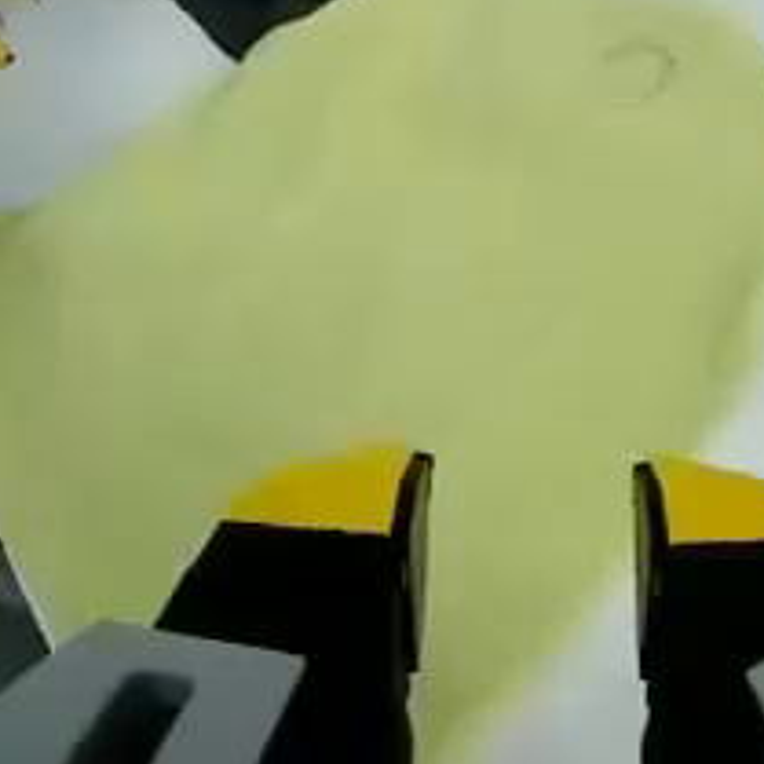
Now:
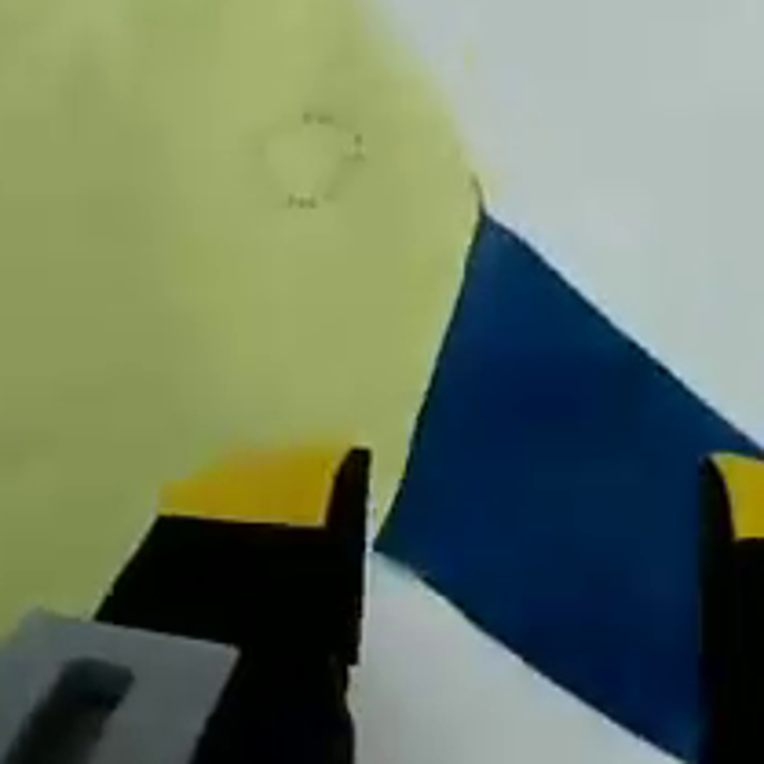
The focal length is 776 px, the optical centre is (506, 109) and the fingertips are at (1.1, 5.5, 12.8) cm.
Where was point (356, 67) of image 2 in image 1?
[630, 14]
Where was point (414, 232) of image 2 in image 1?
[746, 85]
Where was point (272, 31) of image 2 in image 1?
[549, 19]
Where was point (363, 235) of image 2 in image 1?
[703, 103]
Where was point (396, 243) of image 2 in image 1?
[734, 97]
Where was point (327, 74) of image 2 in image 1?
[605, 27]
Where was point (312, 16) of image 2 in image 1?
[569, 1]
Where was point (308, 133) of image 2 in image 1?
[614, 63]
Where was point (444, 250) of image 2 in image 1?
out of view
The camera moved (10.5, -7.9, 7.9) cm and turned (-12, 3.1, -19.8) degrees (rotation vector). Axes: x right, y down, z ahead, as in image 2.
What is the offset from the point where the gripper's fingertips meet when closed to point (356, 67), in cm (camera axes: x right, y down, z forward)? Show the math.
In image 1: (630, 14)
Lens distortion: small
With the camera's turn undone = (630, 14) rotated by (12, -3.1, 19.8) degrees = (646, -110)
Parallax in x = 646 − 356 = 290 px
Pixels from centre = 646 − 506 = 140 px
Depth = (focal length × move right − pixels from centre × move ahead) / parallax = (776 × 10.5 − 140 × 7.9) / 290 = (8148 − 1106) / 290 = 7042 / 290 = 24.3 cm
Right of the camera = (x − centre x) × depth / focal length = (356 − 506) × 24.3 / 776 = -4.7 cm
Down from the camera = (y − centre y) × depth / focal length = (67 − 109) × 24.3 / 776 = -1.3 cm
Offset = (right, down, depth) − fingertips = (-4.7, -1.3, 24.3) − (1.1, 5.5, 12.8) = (-5.8, -6.8, 11.5) cm
Between the fingers? no
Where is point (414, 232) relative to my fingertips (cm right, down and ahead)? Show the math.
In image 1: (746, 85)
Lens distortion: small
With the camera's turn undone = (746, 85) rotated by (12, -3.1, 19.8) degrees = (727, 1)
Parallax in x = 727 − 414 = 313 px
Pixels from centre = 727 − 506 = 221 px
Depth = (focal length × move right − pixels from centre × move ahead) / parallax = (776 × 10.5 − 221 × 7.9) / 313 = (8148 − 1745.9) / 313 = 6402.1 / 313 = 20.5 cm
Right of the camera = (x − centre x) × depth / focal length = (414 − 506) × 20.5 / 776 = -2.4 cm
Down from the camera = (y − centre y) × depth / focal length = (232 − 109) × 20.5 / 776 = 3.2 cm
Offset = (right, down, depth) − fingertips = (-2.4, 3.2, 20.5) − (1.1, 5.5, 12.8) = (-3.5, -2.3, 7.7) cm
Between the fingers? no
